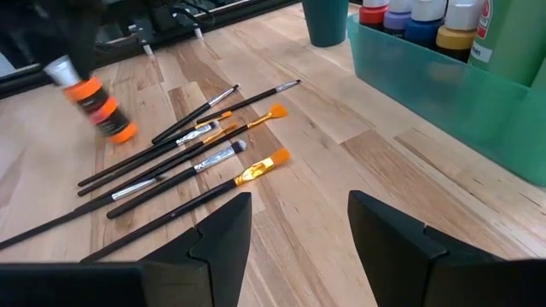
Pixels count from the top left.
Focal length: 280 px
- From the camera's point of view, is the brushes at pixel (178, 162) more than 40 centimetres away?
- No.
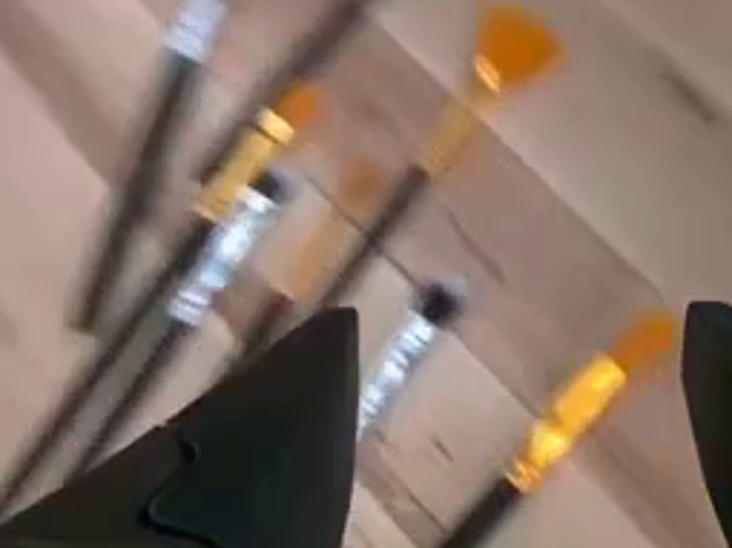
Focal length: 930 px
- From the camera's point of view, is the spot at (119, 368) more than 50 centimetres away?
- No.
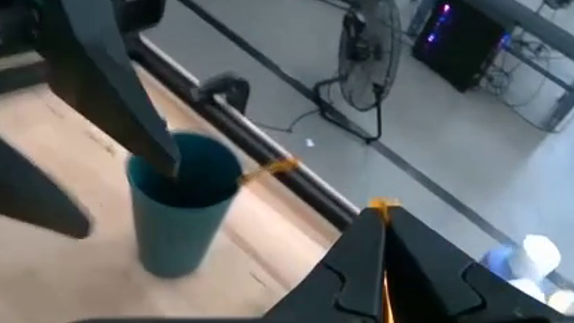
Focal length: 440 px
- From the camera's point of view, is the spot at (542, 191) more than 500 centimetres away?
- No.
